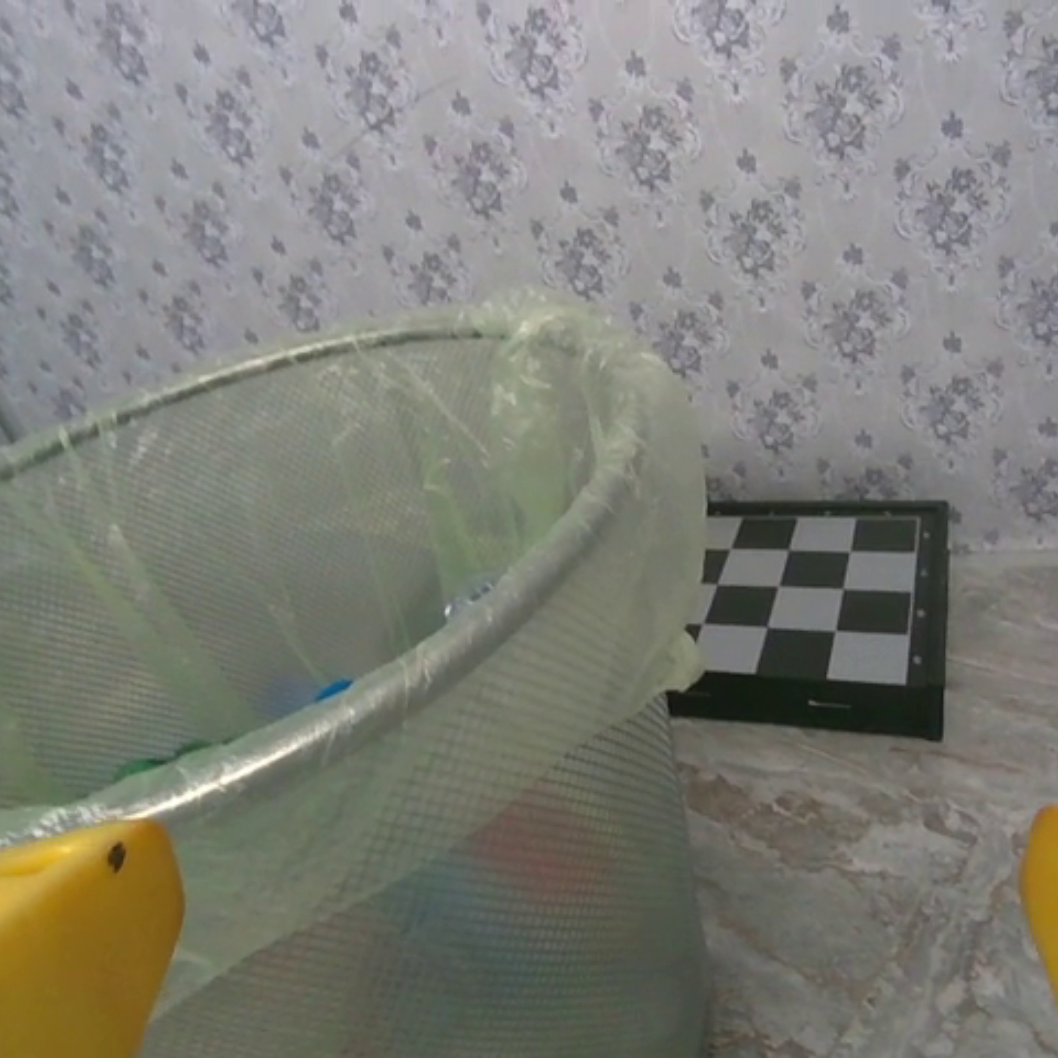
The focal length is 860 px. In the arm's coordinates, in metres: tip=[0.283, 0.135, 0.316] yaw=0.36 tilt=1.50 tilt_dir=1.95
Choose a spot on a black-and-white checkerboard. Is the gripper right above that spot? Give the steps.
Black-and-white checkerboard: at (821, 611)
Spot straight below the gripper: below the picture
Gap right in the picture ≈ 0.081 m
Gap up in the picture ≈ 0.364 m
Picture right, in the arm's axes = (cos(yaw), sin(yaw)) = (cos(0.36), sin(0.36)) = (0.936, 0.352)
Picture up, in the arm's axes = (-sin(yaw), cos(yaw)) = (-0.352, 0.936)
Move = gap right * picture right + gap up * picture up = 0.081 * (0.936, 0.352) + 0.364 * (-0.352, 0.936) = (-0.052, 0.369) m
Target = tip + move = (0.283, 0.135) + (-0.052, 0.369) = (0.231, 0.504) m
Distance to move = sqrt((-0.052)^2 + 0.369^2) = 0.373 m
Lined up (within 0.02 m)? 0.373 >= 0.02, so no
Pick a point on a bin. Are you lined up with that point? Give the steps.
Bin: at (435, 516)
Spot straight below the gripper: below the picture
Gap right in the picture ≈ -0.093 m
Gap up in the picture ≈ 0.274 m
Picture right, in the arm's axes = (cos(yaw), sin(yaw)) = (cos(0.36), sin(0.36)) = (0.936, 0.352)
Picture up, in the arm's axes = (-sin(yaw), cos(yaw)) = (-0.352, 0.936)
Move = gap right * picture right + gap up * picture up = -0.093 * (0.936, 0.352) + 0.274 * (-0.352, 0.936) = (-0.183, 0.224) m
Target = tip + move = (0.283, 0.135) + (-0.183, 0.224) = (0.100, 0.359) m
Distance to move = sqrt((-0.183)^2 + 0.224^2) = 0.289 m
Lined up (within 0.02 m)? 0.289 >= 0.02, so no
